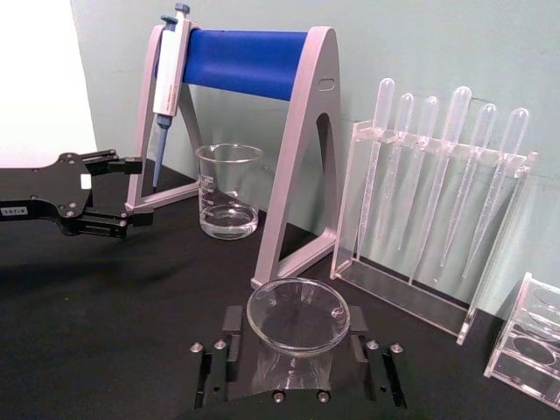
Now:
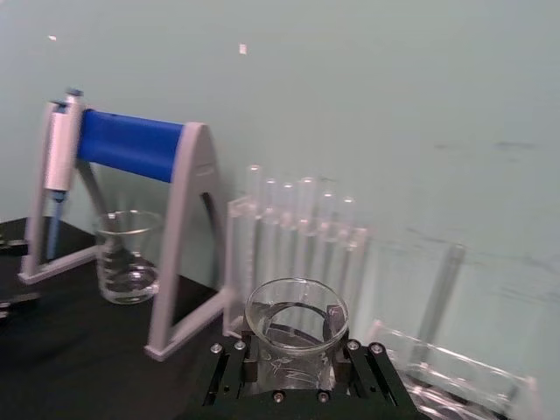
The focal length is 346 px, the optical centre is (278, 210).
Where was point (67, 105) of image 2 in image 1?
[177, 22]
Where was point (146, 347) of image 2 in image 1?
[252, 280]
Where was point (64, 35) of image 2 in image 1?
out of view
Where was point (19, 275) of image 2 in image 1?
[126, 204]
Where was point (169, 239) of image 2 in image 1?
[284, 163]
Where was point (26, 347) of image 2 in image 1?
[137, 269]
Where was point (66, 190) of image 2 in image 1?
[173, 115]
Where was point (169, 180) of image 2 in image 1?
[287, 97]
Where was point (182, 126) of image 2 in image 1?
[307, 32]
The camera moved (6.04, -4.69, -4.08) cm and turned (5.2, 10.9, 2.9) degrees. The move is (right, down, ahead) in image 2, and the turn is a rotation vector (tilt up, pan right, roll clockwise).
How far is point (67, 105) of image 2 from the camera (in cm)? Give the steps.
Match in image 1: (177, 22)
Lens distortion: small
Without the rotation = (177, 22) rotated by (-5.2, -10.9, -2.9) degrees = (98, 55)
Shift in y = 55 - 105 = -50 px
Pixels from centre = 55 - 210 = -155 px
Depth = (focal length · move down - pixels from centre · move ahead) / shift = (346 · (-4.69) - (-155) · (-4.08)) / (-50) = (-1622.74 - 632.4) / (-50) = -2255.14 / (-50) = 45.1 cm
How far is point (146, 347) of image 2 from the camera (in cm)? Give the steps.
Match in image 1: (252, 280)
Lens distortion: small
Without the rotation = (252, 280) rotated by (-5.2, -10.9, -2.9) degrees = (187, 319)
Shift in x = 187 - 146 = 41 px
Pixels from centre = 187 - 278 = -91 px
Depth = (focal length · move right - pixels from centre · move ahead) / shift = (346 · 6.04 - (-91) · (-4.08)) / 41 = (2089.84 - 371.28) / 41 = 1718.56 / 41 = 41.9 cm
